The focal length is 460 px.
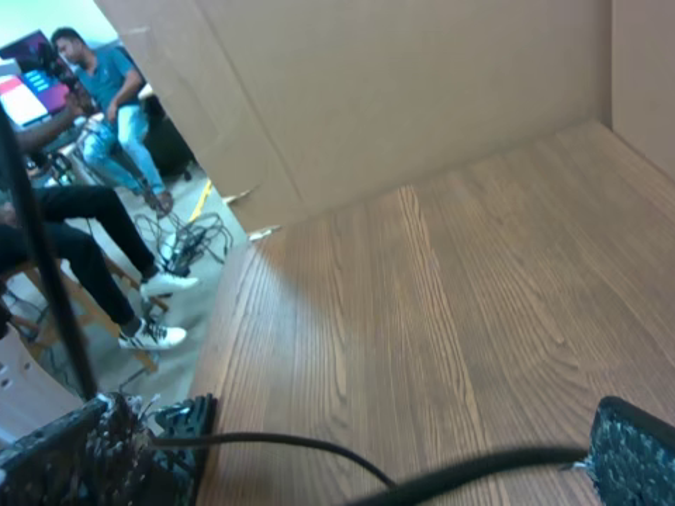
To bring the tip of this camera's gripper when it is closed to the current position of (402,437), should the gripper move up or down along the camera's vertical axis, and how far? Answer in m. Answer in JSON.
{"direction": "down", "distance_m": 0.181}

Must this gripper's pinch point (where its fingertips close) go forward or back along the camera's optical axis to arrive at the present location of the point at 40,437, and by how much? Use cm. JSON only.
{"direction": "back", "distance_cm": 2.1}

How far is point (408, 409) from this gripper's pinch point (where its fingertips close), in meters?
0.491

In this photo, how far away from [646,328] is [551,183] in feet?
1.095

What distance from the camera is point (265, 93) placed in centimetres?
82.4

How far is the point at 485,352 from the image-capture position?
0.568 meters

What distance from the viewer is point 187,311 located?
2.455m

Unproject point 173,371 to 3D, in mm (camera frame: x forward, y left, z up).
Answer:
(2113, 734, -536)

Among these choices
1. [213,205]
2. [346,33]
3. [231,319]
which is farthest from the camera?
[213,205]

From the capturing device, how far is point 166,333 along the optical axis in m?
2.274

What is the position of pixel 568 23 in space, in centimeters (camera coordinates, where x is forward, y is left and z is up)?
(75.7, -40.2, 39.9)

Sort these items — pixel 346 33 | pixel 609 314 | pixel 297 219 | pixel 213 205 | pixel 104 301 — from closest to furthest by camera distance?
pixel 609 314 < pixel 346 33 < pixel 297 219 < pixel 104 301 < pixel 213 205

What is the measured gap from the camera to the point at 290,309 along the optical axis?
2.570 ft

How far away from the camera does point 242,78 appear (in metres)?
0.808

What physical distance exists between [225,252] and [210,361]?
2075 mm

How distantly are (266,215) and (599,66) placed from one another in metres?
0.711

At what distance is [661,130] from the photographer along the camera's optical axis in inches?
25.49

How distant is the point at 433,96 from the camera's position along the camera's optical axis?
2.732 feet

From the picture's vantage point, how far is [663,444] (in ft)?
0.225

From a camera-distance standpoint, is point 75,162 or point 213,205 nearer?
point 75,162

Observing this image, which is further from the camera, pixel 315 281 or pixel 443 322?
pixel 315 281

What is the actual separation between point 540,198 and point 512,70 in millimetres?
250

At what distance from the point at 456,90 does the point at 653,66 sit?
31.5cm

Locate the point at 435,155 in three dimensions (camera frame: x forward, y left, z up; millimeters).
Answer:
(905, -197, 196)

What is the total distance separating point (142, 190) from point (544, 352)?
3.353m

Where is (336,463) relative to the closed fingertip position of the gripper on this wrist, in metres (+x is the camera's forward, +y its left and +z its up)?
(0.445, 0.007, -0.214)

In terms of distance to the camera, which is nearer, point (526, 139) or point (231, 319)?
point (231, 319)
